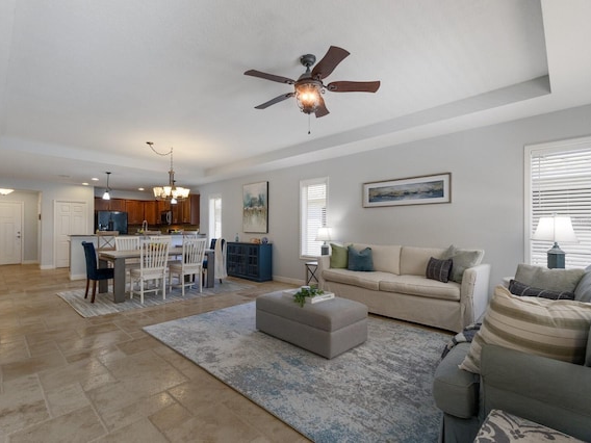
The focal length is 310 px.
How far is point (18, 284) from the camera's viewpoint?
5.93 metres

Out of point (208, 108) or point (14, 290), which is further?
point (14, 290)

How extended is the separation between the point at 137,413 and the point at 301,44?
9.53 ft

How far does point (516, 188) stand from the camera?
12.7ft

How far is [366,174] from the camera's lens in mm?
5274

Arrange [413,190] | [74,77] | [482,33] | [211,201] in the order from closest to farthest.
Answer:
[482,33], [74,77], [413,190], [211,201]

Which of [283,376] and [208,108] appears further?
[208,108]

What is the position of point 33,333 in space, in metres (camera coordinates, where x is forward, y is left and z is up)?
(3.29, 2.90, -1.24)

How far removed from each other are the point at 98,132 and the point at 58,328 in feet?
9.27

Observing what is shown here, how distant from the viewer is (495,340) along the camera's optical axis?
4.60 ft

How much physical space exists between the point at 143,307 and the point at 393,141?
4.46 metres

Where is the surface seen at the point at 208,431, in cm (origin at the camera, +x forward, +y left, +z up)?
(181, 52, -124)

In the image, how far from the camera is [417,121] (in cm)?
401

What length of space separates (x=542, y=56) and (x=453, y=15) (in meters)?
1.15

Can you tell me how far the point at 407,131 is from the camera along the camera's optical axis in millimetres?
4229

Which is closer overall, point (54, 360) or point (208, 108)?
point (54, 360)

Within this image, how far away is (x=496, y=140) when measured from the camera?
3992 millimetres

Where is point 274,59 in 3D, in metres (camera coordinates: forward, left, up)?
(2.69, 0.19, 1.41)

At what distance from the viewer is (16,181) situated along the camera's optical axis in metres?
7.84

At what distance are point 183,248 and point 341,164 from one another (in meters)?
3.15

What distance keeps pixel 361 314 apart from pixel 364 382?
2.54 ft

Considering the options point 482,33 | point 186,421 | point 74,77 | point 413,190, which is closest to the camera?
point 186,421

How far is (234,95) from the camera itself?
3380 millimetres
